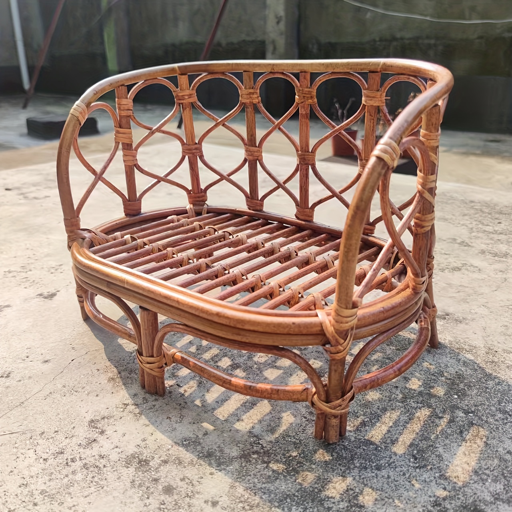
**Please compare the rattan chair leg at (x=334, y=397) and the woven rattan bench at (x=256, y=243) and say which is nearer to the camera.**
the rattan chair leg

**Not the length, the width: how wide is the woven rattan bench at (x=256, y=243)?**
35.2 centimetres

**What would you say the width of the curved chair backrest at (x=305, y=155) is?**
38.0 centimetres

